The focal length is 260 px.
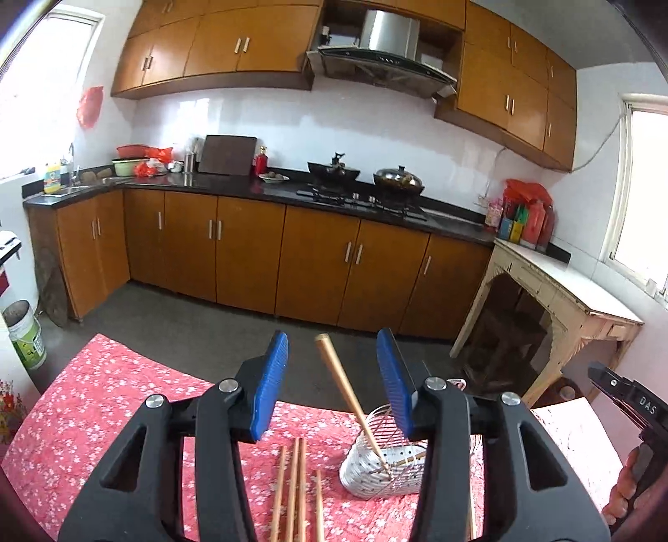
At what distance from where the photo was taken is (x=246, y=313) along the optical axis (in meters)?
1.546

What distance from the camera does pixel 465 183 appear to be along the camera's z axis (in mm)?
1690

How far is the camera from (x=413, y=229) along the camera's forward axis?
1.276 meters

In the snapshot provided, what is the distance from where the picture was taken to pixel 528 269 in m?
0.917

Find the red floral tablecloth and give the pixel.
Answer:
(105, 409)

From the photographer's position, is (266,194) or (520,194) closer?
(266,194)

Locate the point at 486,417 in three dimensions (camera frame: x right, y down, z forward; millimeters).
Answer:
(50, 48, 63)

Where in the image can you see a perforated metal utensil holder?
(376,471)

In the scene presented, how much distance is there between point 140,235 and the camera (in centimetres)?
132.8

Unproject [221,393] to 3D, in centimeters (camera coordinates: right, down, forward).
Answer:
(-3.6, 3.9, 7.0)

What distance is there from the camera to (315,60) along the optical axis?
44.99 inches

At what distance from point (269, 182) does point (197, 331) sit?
1.005 m

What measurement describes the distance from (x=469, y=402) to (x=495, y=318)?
1.332 meters

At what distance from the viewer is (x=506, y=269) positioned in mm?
1107

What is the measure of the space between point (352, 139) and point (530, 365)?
6.283ft

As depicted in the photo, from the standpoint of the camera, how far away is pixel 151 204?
1245mm

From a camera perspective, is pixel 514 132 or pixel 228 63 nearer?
pixel 228 63

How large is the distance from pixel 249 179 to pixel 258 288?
2.375 ft

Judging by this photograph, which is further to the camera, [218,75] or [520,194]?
[520,194]
